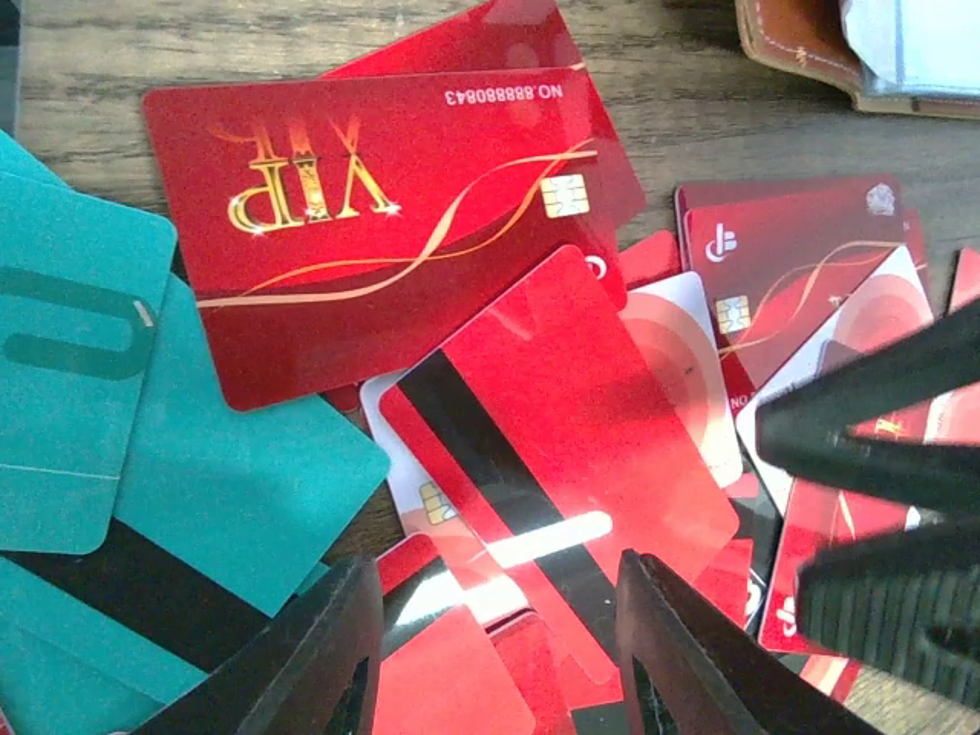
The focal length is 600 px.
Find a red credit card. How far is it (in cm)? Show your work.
Pixel: (342, 244)
Edges: (370, 78), (440, 338)
Span in pixels = √((440 − 370)² + (338 − 78)²) = 269 px
True span ≈ 5.0 cm
Distance from the camera = focal length × true span / span in pixels = 600 × 5.0 / 269 = 11.2 cm
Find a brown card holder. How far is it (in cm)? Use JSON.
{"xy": [793, 37], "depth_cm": 12.5}
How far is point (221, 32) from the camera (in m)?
0.100
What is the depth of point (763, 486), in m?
0.156
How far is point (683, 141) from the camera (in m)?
0.145
